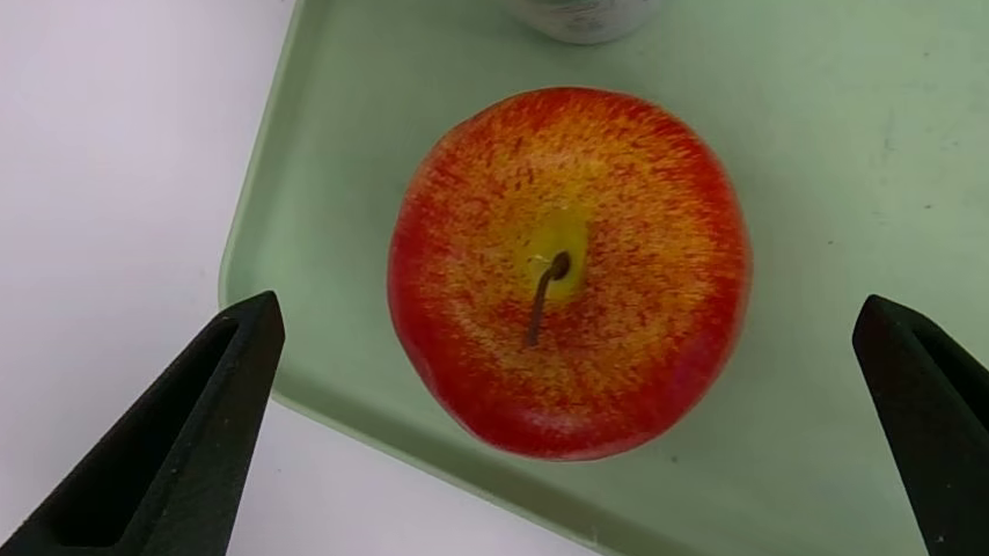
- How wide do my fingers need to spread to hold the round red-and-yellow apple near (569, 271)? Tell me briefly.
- Roughly 7.1cm.
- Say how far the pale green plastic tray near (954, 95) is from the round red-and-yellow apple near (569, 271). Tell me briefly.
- Approximately 11.4cm.
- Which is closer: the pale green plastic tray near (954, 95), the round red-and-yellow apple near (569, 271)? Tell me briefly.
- The round red-and-yellow apple is nearer.
